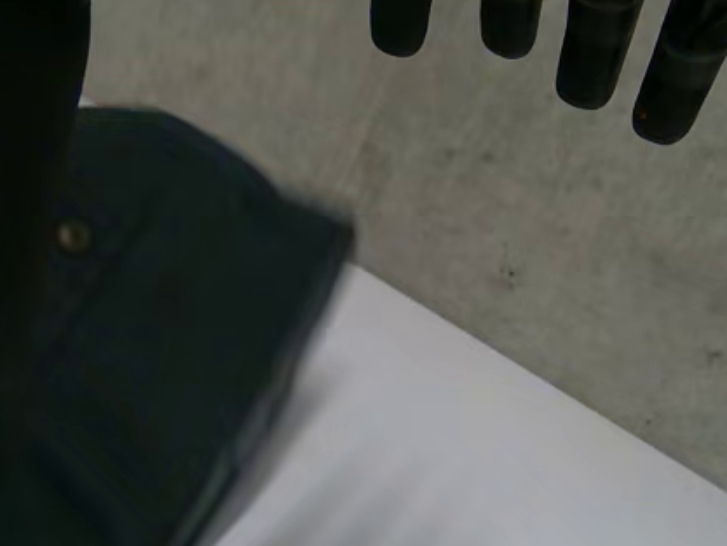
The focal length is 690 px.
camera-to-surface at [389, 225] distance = 734 millimeters
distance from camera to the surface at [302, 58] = 745 millimeters
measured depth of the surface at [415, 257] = 727 millimeters
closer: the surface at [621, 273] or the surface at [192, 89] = The surface at [621, 273]
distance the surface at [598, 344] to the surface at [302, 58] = 428 millimeters
